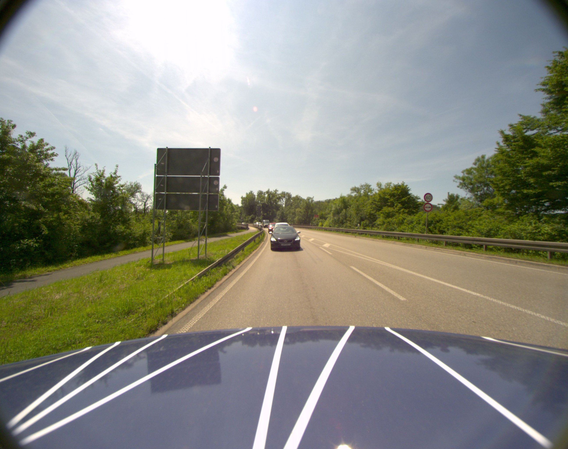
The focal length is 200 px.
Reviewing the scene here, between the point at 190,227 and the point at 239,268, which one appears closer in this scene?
the point at 239,268

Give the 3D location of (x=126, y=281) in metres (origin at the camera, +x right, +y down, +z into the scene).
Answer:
(-5.00, 1.71, 6.28)

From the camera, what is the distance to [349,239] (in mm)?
19070

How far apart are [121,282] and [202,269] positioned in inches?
89.6

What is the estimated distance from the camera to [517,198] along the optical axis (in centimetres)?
999

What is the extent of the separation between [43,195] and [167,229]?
1060 cm

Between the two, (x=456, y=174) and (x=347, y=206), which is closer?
(x=347, y=206)

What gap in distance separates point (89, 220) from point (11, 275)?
176 inches

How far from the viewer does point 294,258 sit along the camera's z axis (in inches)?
380

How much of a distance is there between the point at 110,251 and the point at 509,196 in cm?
2406

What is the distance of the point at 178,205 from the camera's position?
29.8ft

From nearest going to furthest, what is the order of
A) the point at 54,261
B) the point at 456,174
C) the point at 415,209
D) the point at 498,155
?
the point at 54,261 < the point at 498,155 < the point at 415,209 < the point at 456,174

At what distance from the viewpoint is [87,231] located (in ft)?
37.9

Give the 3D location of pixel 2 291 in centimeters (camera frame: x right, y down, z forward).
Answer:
(-959, 221, 677)

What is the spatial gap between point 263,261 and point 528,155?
42.2 ft

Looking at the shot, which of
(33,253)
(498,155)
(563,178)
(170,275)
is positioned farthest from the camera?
(498,155)

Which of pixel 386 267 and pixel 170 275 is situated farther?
pixel 386 267

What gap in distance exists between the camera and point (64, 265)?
9.69 metres

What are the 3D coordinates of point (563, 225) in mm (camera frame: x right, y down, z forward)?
(11331, -46, 8134)

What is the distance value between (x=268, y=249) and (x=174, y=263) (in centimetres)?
564

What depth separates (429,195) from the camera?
1251 centimetres

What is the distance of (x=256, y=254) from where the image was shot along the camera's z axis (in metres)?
11.1

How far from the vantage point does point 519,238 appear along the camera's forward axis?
30.8 ft
